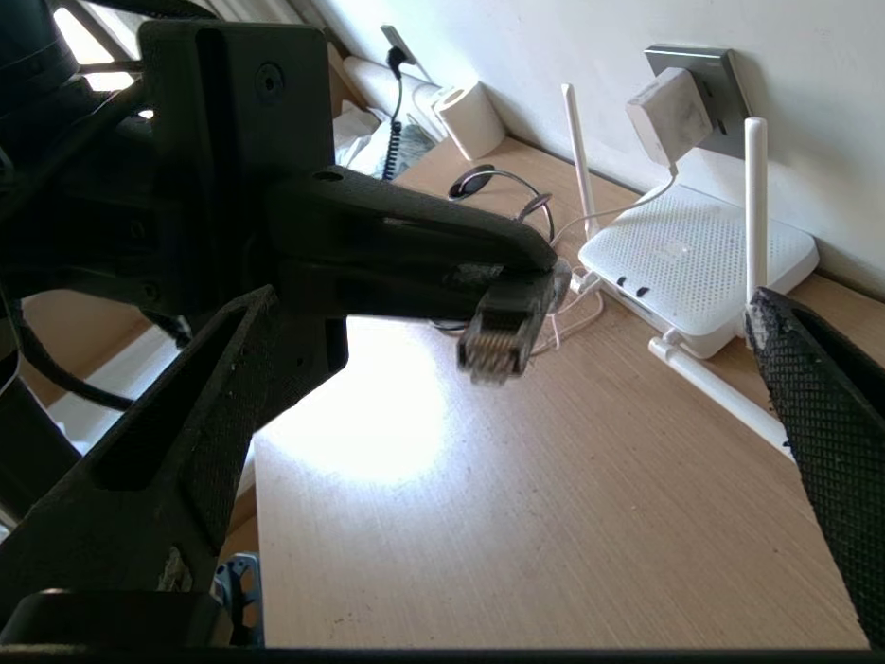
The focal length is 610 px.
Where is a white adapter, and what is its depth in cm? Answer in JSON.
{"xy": [670, 116], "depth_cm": 45.0}
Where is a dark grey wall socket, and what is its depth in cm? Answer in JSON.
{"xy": [716, 78], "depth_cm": 42.4}
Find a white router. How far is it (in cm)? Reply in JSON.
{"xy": [697, 258], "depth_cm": 49.0}
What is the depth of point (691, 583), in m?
0.367
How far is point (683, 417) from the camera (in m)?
0.446
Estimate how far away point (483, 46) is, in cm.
87.0
